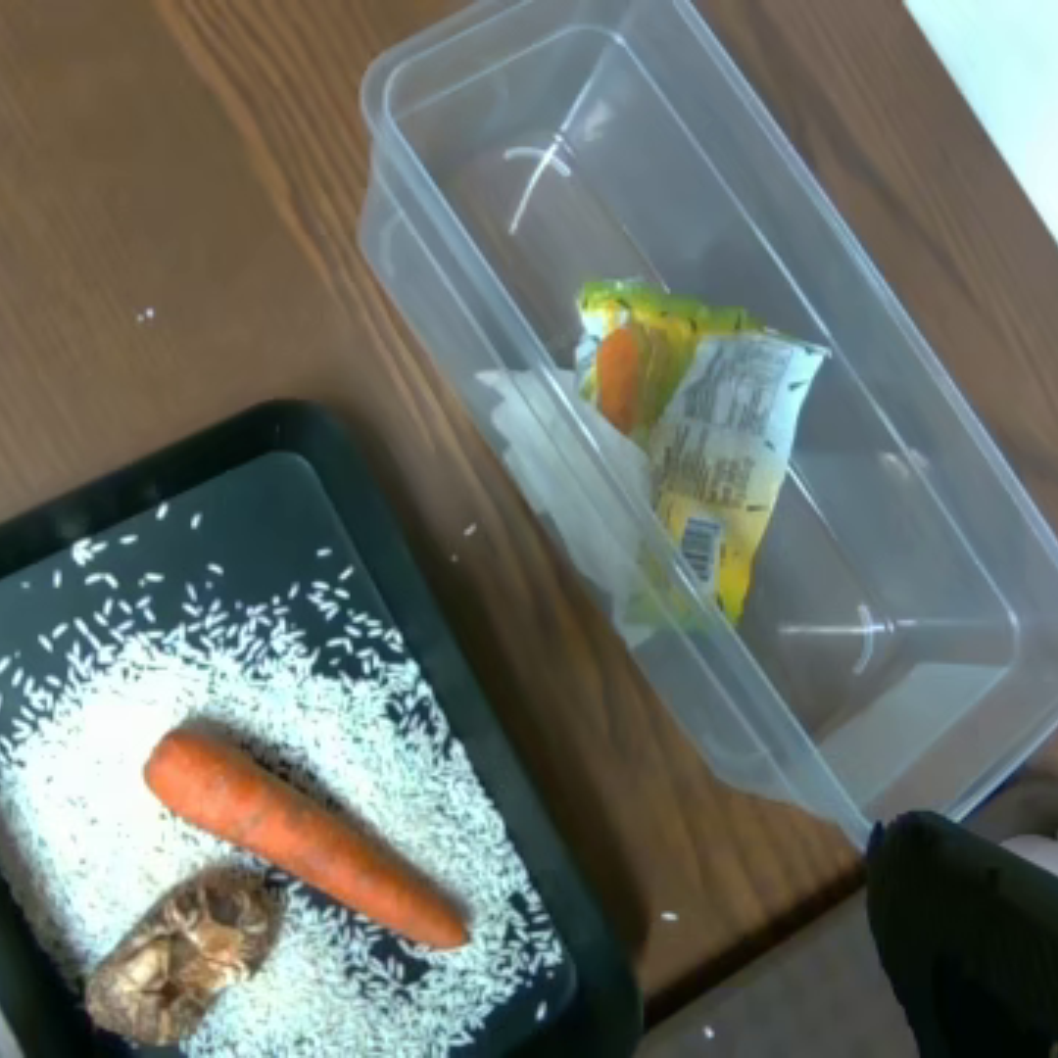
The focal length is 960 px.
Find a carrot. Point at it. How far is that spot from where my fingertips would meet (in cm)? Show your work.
Where the fingertips would meet: at (410, 868), depth ≈ 9.5 cm
Carrot: at (210, 780), depth ≈ 33.2 cm
Ahead = object depth − fingertip depth = 33.2 − 9.5 = 23.7 cm
Right of the fingertips ≈ -7.2 cm
Down from the fingertips ≈ 5.3 cm
Distance = √(ahead² + right² + down²) = √(23.7² + (-7.2)² + 5.3²) = 25.3 cm
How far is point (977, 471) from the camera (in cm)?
35.4
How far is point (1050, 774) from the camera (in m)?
0.442
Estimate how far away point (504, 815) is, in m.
0.379
